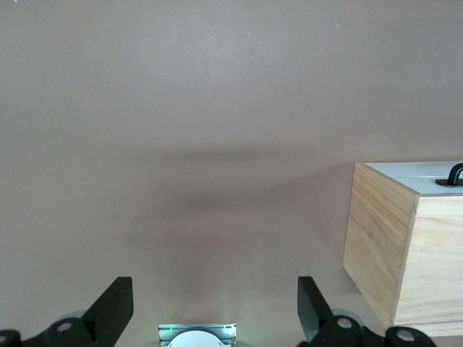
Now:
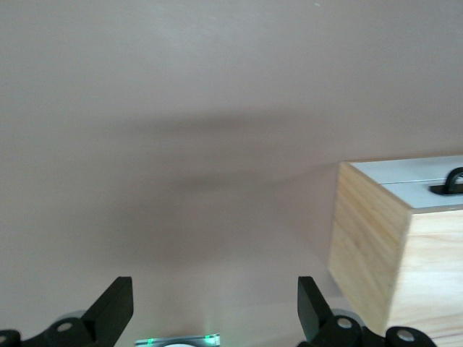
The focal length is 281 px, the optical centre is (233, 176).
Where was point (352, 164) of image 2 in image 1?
[366, 164]
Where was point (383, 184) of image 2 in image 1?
[393, 178]
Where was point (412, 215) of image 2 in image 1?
[419, 198]
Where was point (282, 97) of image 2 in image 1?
[305, 101]
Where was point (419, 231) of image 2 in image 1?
[426, 213]
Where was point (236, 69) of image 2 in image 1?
[266, 76]
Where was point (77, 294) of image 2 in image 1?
[111, 274]
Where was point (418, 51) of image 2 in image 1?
[426, 66]
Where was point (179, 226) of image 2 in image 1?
[208, 214]
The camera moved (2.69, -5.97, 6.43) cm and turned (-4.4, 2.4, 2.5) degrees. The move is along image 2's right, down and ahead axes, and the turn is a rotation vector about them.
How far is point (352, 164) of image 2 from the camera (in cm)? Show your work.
Same point in image 1: (366, 164)
Lens distortion: small
Corrected for the turn = (366, 164) rotated by (4.4, -2.4, -2.5) degrees = (352, 137)
Shift in y = 137 - 164 = -27 px
Pixels from centre = 137 - 176 = -39 px
Depth = (focal length * move down - pixels from centre * move ahead) / shift = (281 * (-5.97) - (-39) * 6.43) / (-27) = (-1677.57 - (-250.77)) / (-27) = -1426.8 / (-27) = 52.8 cm
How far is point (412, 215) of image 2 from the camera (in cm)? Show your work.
Same point in image 1: (419, 198)
Lens distortion: small
Corrected for the turn = (419, 198) rotated by (4.4, -2.4, -2.5) degrees = (402, 168)
Shift in y = 168 - 215 = -47 px
Pixels from centre = 168 - 176 = -8 px
Depth = (focal length * move down - pixels from centre * move ahead) / shift = (281 * (-5.97) - (-8) * 6.43) / (-47) = (-1677.57 - (-51.44)) / (-47) = -1626.13 / (-47) = 34.6 cm
